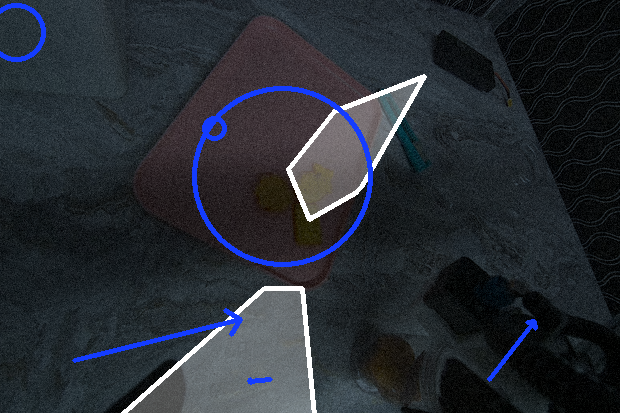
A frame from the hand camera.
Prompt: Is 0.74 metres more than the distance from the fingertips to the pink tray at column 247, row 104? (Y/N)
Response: Y.

